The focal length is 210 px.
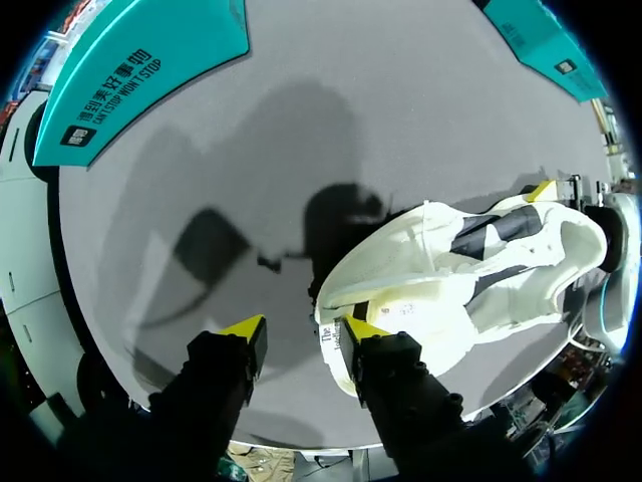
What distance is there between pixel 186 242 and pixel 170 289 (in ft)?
0.236

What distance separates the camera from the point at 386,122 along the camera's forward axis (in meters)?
0.160

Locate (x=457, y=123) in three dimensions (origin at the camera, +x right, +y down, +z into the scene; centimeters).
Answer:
(14.3, -11.6, 15.0)

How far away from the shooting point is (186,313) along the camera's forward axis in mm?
217

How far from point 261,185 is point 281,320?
0.133 m

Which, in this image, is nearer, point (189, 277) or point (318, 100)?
point (318, 100)

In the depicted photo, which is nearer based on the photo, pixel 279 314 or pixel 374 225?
pixel 374 225

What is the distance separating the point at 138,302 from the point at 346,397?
1.060ft

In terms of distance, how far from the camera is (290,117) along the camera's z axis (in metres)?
0.168

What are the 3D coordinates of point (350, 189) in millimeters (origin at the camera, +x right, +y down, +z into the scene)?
(31, -43, 175)

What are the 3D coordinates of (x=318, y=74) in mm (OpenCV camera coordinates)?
(4, -157, 156)

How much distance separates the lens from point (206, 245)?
197mm

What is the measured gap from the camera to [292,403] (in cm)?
22.9

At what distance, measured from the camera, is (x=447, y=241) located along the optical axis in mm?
168

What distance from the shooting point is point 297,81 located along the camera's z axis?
0.524 ft

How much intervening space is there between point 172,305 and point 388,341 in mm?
255

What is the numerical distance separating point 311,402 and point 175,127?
15.04 inches

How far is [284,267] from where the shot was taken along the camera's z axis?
0.633 feet

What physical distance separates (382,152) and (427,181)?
0.160 feet

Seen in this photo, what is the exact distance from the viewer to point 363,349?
80 mm
